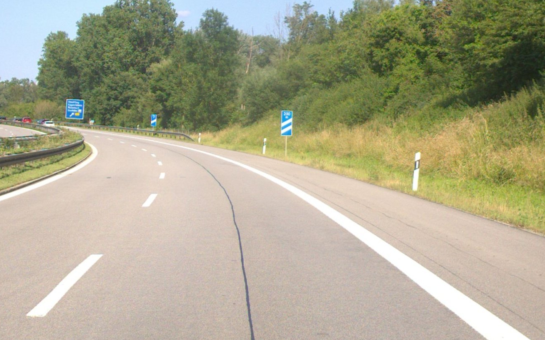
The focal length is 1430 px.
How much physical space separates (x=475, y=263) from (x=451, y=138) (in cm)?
3919

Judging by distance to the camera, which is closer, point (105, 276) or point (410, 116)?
point (105, 276)

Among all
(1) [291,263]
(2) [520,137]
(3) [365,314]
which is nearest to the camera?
(3) [365,314]

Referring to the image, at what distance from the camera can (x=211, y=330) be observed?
36.3 feet

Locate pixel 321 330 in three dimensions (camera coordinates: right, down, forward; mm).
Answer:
(380, 1241, 11111)

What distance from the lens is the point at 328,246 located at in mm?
18906

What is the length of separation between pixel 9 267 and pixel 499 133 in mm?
35082

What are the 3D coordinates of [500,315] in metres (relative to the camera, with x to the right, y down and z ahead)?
(1.91, 1.21, 11.99)

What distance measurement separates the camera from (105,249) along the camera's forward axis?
18.7 m

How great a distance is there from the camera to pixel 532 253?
713 inches

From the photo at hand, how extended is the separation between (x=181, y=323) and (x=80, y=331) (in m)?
0.87

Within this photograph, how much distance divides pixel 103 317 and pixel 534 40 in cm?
4756

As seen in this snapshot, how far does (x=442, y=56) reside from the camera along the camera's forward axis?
76.6 meters

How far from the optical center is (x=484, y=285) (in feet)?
47.0

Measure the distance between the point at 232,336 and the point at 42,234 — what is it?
11.0 metres

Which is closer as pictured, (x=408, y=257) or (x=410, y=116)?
(x=408, y=257)

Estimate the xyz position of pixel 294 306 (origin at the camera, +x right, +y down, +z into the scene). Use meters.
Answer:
(0.19, 1.20, 12.62)

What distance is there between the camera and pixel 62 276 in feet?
49.5

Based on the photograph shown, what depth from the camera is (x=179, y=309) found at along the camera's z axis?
40.4 ft

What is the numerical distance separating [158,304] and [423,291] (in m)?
2.70

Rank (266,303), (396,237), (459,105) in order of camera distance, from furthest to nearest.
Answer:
(459,105) > (396,237) > (266,303)

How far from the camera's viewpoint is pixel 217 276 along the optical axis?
1499 cm

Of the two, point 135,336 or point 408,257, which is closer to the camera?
point 135,336
